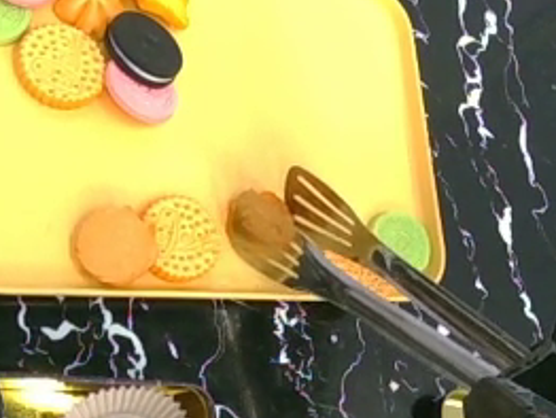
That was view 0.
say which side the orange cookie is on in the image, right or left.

left

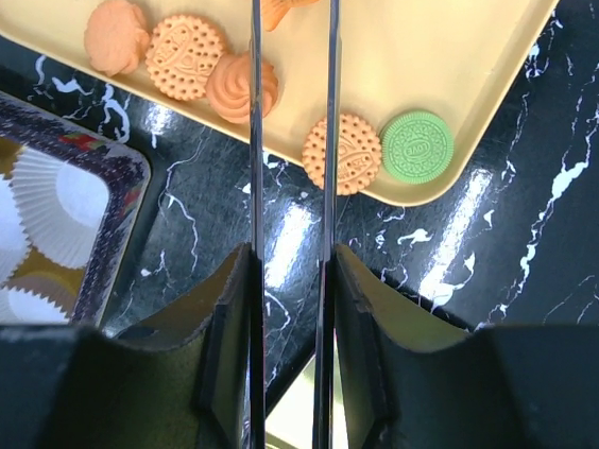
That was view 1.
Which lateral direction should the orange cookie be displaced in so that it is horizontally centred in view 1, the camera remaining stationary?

right

